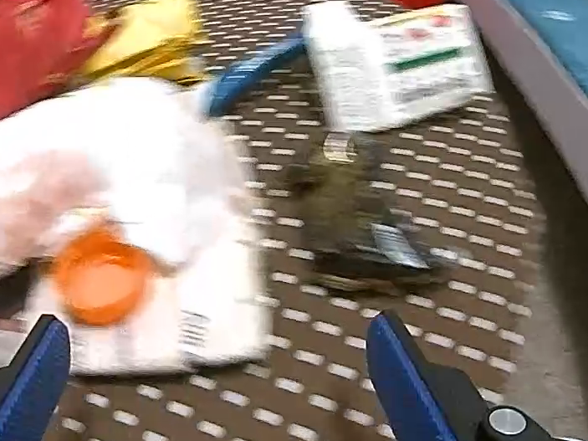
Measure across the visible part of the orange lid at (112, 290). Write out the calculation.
Real size: about 3.2 cm
Endpoints: (64, 248), (139, 313)
Size in pixels = sqrt((139 - 64)^2 + (313 - 248)^2) = 99 px
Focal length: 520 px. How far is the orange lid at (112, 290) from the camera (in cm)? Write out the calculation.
Distance from the camera = focal length * real size / size in pixels = 520 * 3.2 / 99 = 16.8 cm
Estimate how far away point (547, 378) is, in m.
0.764
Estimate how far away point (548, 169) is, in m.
1.137
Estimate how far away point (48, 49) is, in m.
0.184
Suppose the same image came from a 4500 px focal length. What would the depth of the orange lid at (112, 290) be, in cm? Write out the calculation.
Distance from the camera = focal length * real size / size in pixels = 4500 * 3.2 / 99 = 145.5 cm
